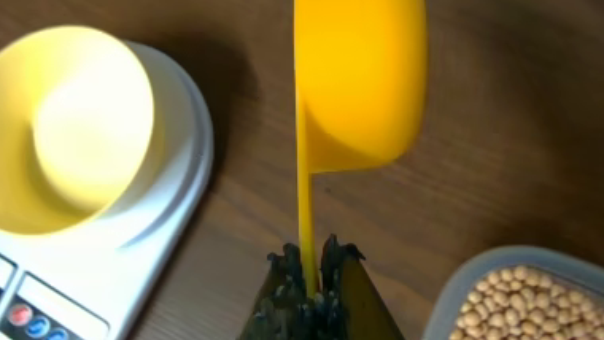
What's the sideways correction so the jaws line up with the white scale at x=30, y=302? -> 165 mm left.
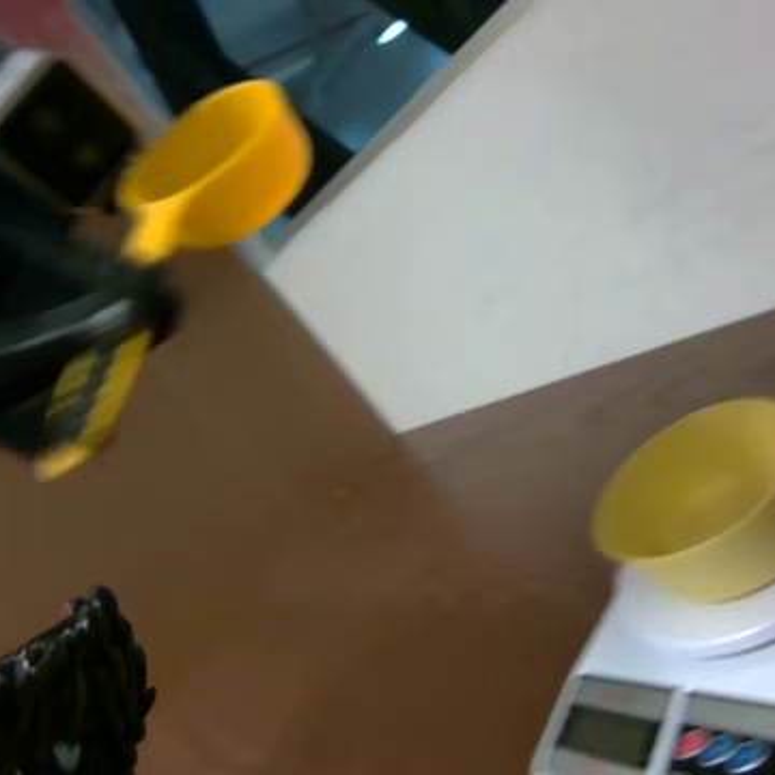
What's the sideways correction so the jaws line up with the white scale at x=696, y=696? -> 111 mm right.
